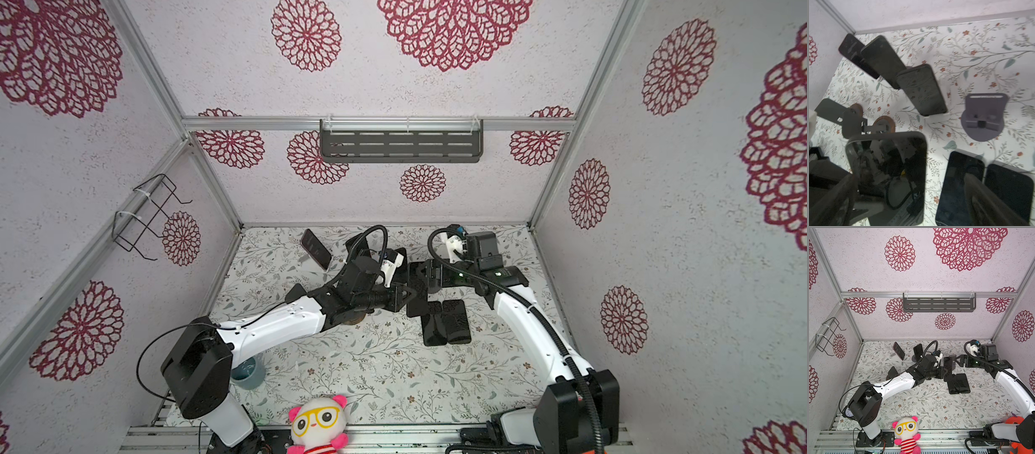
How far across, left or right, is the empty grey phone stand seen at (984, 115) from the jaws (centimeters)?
Right: 13.4 cm.
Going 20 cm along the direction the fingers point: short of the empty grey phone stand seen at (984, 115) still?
No.
